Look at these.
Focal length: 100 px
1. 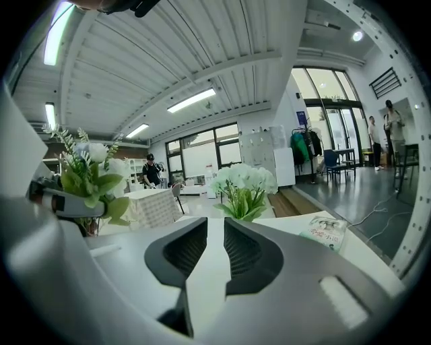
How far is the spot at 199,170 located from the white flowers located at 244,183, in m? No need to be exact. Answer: 3.7 meters
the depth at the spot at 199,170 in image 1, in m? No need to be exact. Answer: 3.8 meters
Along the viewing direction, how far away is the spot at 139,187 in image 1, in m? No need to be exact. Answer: 3.8 meters
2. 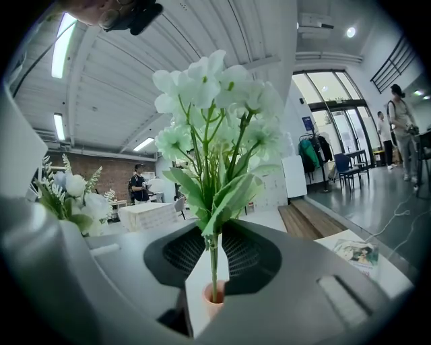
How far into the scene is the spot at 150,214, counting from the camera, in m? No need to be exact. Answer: 1.1 meters
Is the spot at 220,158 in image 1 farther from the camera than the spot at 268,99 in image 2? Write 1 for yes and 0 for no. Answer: 1
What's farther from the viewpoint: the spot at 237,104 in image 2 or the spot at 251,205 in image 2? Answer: the spot at 251,205 in image 2
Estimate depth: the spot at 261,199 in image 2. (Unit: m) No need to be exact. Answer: 2.5 meters
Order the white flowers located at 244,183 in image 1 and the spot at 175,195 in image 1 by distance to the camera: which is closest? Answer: the white flowers located at 244,183 in image 1
